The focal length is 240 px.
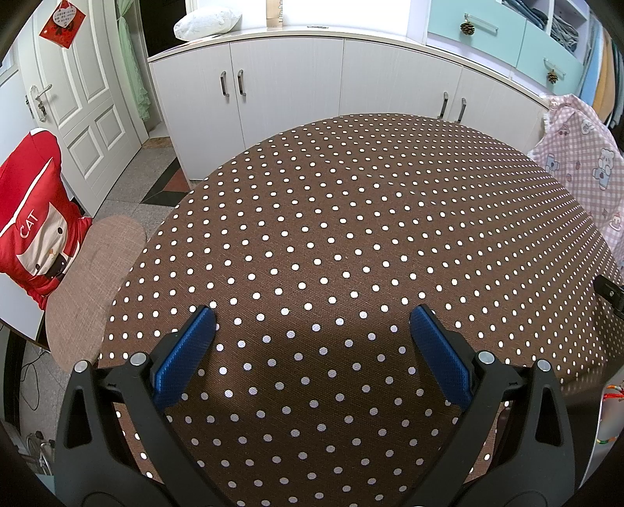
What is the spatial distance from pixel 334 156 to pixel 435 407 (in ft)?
0.60

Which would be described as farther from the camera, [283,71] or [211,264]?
[283,71]

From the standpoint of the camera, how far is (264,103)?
74.7cm

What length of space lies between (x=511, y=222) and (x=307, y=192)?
0.558 ft

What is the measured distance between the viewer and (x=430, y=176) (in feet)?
0.58

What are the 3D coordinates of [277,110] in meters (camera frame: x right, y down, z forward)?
(-0.131, -0.465, 0.763)

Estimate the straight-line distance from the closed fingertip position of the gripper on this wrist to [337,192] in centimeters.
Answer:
7.6

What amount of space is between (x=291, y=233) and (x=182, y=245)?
0.07 meters

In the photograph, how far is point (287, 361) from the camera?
9.7cm

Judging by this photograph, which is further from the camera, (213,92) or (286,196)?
(213,92)

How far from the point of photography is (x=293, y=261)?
128mm

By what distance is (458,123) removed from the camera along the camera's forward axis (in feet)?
2.10

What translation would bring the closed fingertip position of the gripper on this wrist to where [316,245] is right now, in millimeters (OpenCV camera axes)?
(1, -32, 4)

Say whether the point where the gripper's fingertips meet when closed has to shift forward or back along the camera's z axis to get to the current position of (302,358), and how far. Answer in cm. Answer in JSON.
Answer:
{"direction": "back", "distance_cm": 3.2}

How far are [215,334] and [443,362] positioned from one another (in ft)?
0.33

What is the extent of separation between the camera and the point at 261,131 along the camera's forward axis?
84.5 cm

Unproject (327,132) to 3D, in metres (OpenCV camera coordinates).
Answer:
(0.013, -0.102, 0.209)

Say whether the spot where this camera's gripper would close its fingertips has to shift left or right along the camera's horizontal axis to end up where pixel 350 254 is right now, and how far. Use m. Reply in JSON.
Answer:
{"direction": "right", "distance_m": 0.021}

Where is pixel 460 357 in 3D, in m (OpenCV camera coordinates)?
(0.051, 0.041, 0.065)

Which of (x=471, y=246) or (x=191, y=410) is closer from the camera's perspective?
(x=191, y=410)

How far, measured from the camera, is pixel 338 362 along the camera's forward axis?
97 millimetres

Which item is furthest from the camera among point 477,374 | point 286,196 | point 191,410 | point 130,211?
point 130,211

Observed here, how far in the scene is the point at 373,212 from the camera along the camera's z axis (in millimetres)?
150

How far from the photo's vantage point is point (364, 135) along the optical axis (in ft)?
0.68

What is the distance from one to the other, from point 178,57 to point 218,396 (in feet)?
3.32

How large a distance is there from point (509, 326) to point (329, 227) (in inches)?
5.11

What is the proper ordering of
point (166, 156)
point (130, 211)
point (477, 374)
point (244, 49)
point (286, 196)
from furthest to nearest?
point (166, 156)
point (130, 211)
point (244, 49)
point (286, 196)
point (477, 374)
